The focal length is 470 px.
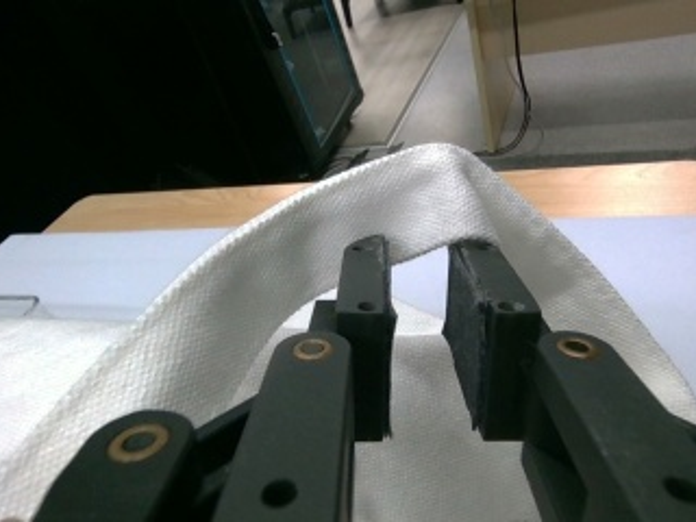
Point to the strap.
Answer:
[259, 270]

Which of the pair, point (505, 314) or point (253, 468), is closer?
point (253, 468)

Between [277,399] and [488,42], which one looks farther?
[488,42]

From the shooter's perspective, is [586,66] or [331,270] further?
[586,66]

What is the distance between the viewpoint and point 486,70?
143.7 cm

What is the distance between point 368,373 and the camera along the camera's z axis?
78 millimetres

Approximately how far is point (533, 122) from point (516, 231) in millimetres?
1793

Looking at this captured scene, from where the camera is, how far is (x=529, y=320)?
0.239 ft

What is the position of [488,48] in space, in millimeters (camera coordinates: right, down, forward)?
(420, -633, 1373)

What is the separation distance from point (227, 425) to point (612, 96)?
1.980 m

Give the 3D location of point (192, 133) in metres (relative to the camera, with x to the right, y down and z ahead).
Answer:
(-0.494, -0.409, 1.566)

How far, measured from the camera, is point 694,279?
27.2 centimetres

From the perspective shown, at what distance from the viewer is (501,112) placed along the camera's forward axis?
1.632m

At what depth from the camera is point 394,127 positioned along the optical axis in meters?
1.977

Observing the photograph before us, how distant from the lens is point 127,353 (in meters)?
0.093

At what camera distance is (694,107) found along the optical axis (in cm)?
146.2

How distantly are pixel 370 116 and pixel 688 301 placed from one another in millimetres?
1985

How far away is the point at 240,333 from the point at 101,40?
5.090ft
